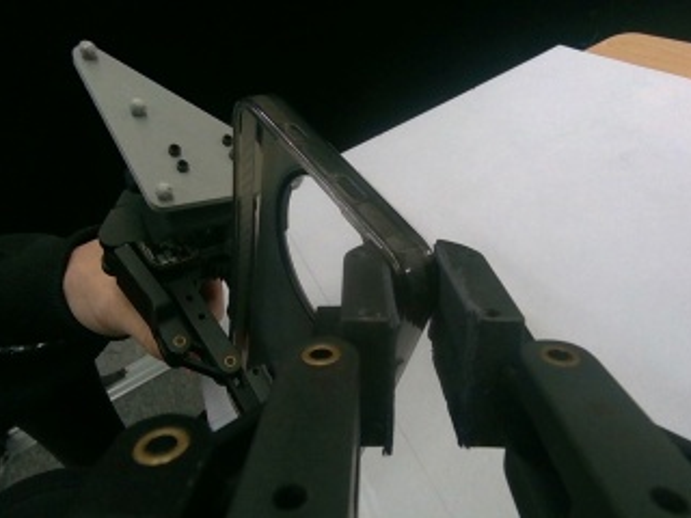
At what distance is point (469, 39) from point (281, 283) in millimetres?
1083

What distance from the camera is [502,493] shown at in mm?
225

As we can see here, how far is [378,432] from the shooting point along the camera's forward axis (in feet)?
0.254

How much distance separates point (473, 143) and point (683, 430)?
30.8 centimetres

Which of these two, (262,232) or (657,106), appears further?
(657,106)

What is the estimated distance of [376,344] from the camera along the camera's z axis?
76 millimetres

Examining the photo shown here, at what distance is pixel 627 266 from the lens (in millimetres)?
294

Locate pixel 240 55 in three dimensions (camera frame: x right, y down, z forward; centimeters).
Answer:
(-19.1, -37.5, 86.8)

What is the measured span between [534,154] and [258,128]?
331mm

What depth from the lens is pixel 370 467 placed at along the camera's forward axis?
257 millimetres

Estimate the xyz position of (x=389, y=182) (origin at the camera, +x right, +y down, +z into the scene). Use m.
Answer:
(0.043, -0.074, 0.452)

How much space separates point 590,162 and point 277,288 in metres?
0.322

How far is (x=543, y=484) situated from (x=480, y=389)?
17 millimetres

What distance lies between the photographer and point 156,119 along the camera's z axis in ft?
0.575

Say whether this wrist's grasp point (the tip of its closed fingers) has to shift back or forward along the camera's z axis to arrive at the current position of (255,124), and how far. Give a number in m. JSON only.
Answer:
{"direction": "forward", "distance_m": 0.038}

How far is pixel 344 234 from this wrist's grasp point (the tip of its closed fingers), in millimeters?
307

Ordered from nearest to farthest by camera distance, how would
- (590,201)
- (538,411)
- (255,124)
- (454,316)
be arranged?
1. (538,411)
2. (454,316)
3. (255,124)
4. (590,201)

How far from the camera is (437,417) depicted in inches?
10.41

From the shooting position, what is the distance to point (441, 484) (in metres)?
0.237

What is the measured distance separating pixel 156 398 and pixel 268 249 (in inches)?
50.81

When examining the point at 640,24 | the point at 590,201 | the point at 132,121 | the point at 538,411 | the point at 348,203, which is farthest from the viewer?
the point at 640,24

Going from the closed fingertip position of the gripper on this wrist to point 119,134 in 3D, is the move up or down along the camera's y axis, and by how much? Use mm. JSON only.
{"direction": "up", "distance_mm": 50}

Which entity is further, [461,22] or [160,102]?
[461,22]

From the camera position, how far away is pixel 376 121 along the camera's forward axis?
105.9cm

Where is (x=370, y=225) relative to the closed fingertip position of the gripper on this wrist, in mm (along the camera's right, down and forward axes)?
(-8, -14, -10)

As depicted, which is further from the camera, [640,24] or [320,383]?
[640,24]

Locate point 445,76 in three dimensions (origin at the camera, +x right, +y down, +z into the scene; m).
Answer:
(0.235, -0.427, 1.085)
